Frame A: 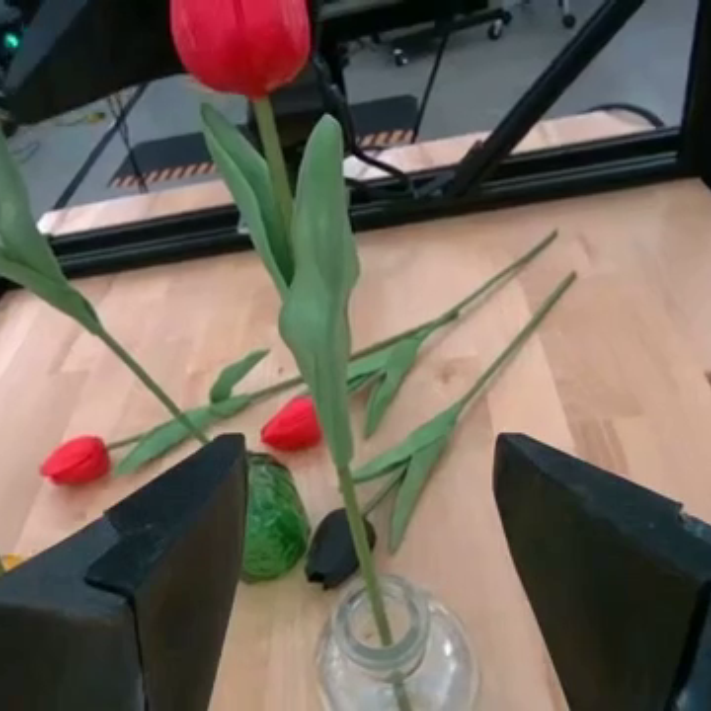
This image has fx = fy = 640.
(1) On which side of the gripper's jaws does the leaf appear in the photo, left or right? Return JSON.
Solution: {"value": "left"}
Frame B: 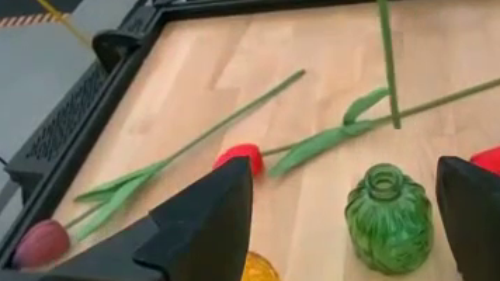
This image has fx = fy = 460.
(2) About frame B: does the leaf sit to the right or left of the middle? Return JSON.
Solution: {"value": "right"}
